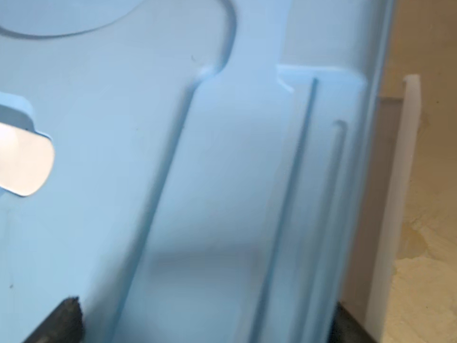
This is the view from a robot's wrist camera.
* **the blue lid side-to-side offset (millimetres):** 6 left
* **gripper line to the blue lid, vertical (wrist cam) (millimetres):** 61 up
